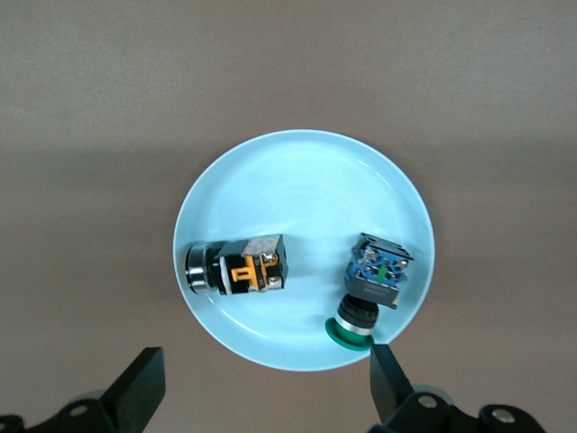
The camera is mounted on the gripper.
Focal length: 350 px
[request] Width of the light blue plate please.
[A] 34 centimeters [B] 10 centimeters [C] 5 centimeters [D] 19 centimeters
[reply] [D]
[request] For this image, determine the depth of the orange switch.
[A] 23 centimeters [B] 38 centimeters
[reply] [A]
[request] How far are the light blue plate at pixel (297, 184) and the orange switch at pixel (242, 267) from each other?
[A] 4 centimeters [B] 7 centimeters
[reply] [B]
